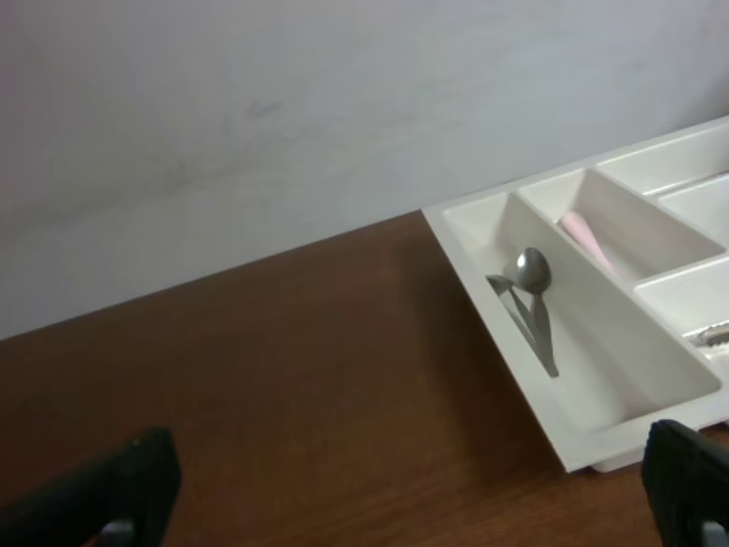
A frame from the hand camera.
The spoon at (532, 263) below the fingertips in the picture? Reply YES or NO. NO
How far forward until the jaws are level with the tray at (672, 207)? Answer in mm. 328 mm
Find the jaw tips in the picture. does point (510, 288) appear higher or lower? Higher
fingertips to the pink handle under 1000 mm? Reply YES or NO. YES
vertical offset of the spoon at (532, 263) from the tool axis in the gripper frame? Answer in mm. Down: 108 mm
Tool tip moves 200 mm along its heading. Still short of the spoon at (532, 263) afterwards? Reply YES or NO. YES
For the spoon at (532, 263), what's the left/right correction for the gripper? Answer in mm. Right: 102 mm
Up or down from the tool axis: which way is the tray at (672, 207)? Down
